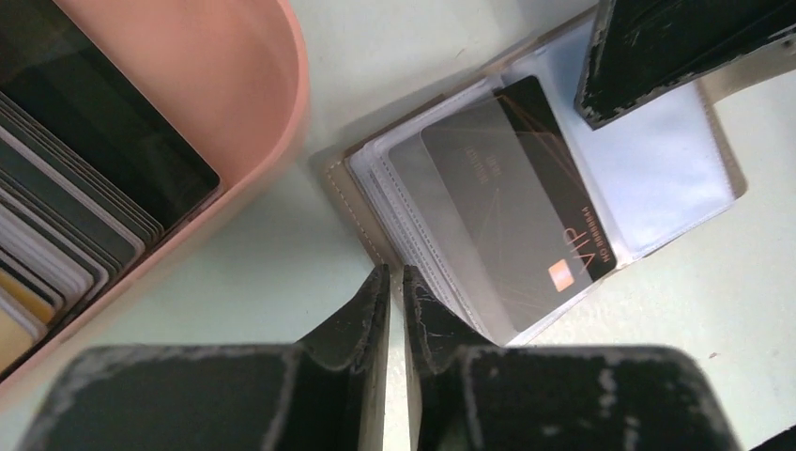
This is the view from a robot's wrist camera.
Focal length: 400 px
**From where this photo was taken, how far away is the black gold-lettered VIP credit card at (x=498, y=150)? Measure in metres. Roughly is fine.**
0.15 metres

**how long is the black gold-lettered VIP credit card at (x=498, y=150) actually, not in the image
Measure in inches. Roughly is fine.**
3 inches

